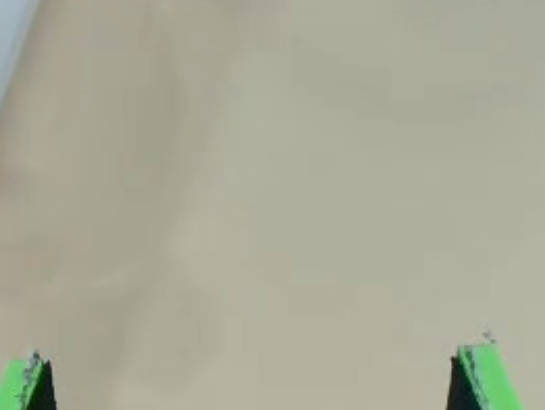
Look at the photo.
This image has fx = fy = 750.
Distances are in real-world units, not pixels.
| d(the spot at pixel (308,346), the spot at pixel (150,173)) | 4.6 in |
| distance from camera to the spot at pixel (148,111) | 14.9 in |
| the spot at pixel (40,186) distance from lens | 14.7 in |
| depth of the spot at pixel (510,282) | 14.4 in |
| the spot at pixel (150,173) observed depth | 14.7 in |
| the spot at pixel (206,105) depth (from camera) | 14.9 in |
